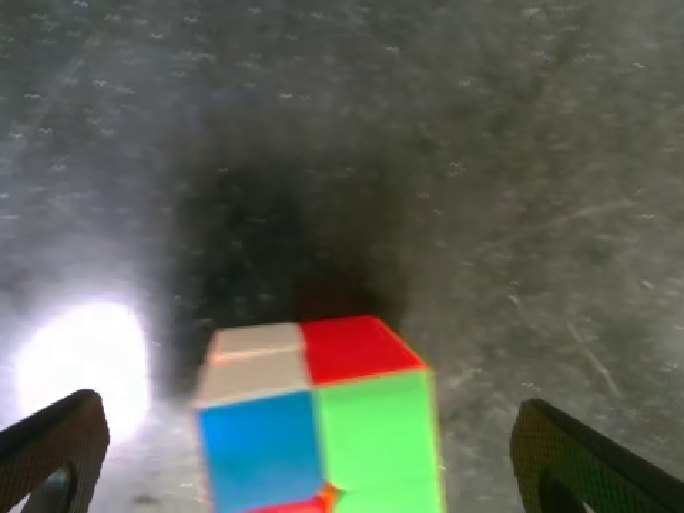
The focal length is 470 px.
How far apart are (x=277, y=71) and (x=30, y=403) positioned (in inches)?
5.06

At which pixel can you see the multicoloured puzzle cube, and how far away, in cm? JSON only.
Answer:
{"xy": [319, 419], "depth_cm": 10.3}

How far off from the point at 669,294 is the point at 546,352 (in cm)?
5.1

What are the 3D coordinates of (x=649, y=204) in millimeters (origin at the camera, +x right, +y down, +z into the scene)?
(107, -18, 171)

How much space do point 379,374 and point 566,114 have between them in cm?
11.3

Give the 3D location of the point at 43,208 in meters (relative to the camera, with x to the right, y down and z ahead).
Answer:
(-0.089, -0.014, 0.133)

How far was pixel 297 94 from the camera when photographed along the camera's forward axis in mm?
144

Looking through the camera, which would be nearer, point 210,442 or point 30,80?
point 210,442

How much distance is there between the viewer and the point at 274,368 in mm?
115

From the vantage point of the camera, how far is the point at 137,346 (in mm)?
143

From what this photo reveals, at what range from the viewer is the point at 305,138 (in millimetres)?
146

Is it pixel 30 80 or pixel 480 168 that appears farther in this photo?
pixel 480 168

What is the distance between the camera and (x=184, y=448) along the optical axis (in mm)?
149

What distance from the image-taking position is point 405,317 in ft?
0.52

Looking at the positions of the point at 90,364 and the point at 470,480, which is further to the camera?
the point at 470,480

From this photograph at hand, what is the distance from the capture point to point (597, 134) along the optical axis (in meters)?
0.16

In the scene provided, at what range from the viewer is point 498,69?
0.509 feet

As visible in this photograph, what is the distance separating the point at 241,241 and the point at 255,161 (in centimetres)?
2.5
